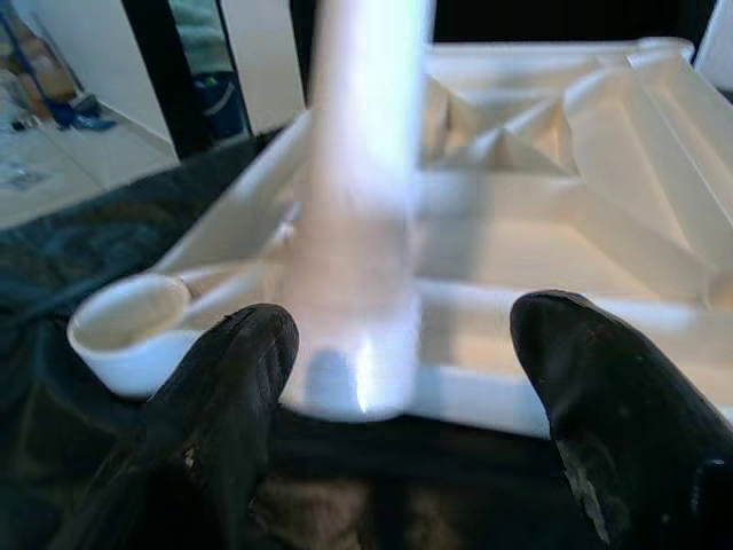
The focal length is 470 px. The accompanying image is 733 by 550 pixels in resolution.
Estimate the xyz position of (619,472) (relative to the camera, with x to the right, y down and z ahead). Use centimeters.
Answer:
(3.6, 2.9, 6.6)

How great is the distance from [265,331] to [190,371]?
0.061ft

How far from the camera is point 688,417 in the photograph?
0.060m

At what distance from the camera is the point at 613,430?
68mm

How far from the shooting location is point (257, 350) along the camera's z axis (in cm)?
8.0

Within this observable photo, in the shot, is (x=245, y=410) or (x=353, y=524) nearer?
(x=245, y=410)

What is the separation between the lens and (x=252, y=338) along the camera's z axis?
8.1cm

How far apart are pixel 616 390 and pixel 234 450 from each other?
57 mm

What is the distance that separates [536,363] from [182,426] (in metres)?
0.066

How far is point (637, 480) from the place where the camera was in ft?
0.208

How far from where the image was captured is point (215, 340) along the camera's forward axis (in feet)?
0.259

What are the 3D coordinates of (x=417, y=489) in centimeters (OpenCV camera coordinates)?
(1.7, 7.7, 16.0)

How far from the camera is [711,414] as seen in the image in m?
0.060

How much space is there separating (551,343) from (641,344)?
0.055 feet

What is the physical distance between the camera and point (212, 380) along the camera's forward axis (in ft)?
0.223

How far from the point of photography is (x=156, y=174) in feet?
1.256

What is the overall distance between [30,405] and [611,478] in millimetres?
234

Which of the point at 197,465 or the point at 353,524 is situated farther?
the point at 353,524

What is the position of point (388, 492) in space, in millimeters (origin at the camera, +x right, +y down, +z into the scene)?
(7, 78, 161)
